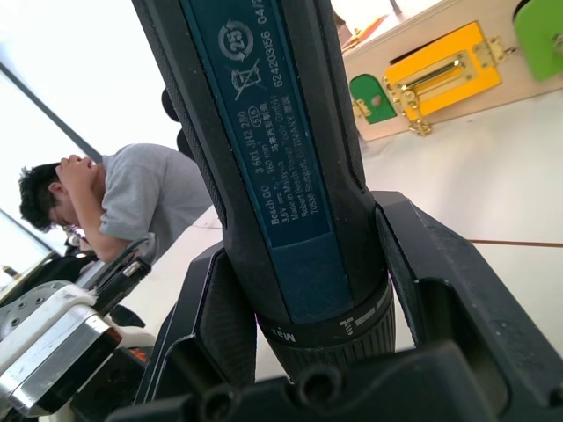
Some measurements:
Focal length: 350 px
Is the separation between the person at (x=133, y=198) and the camera under 140 centimetres?
yes
Is the separation between the spot at (x=102, y=314) and the camera under 9 centimetres?
no
Is the separation between the spot at (x=325, y=206) and the camera under 8 centimetres?
yes
Is the separation between the spot at (x=75, y=158) and the camera under 200 centimetres?
yes
Is the separation between the spot at (x=464, y=55) and the camera under 50 centimetres?
yes
Is the separation between the spot at (x=354, y=188) and the camera under 3 centimetres?
no
Quick one: depth of the spot at (x=325, y=189)? (Unit: cm) Round it. Say it as you would aloud.
seven centimetres
